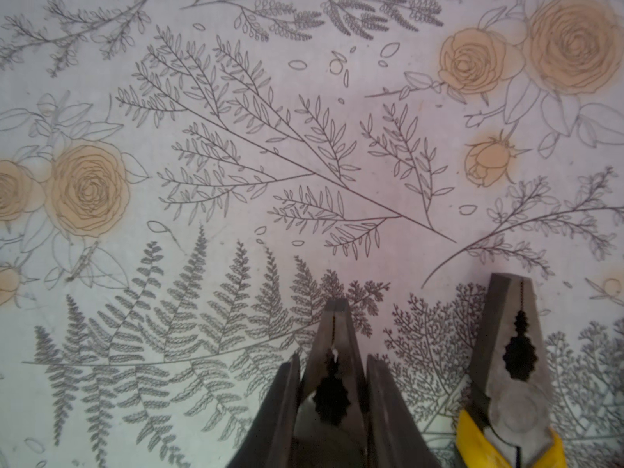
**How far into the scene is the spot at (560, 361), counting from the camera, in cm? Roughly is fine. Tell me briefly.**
Approximately 10 cm.

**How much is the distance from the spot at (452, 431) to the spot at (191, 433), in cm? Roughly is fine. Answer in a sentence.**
I'd say 11 cm.

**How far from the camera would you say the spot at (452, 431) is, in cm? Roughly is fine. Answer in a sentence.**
The spot at (452, 431) sits about 11 cm away.

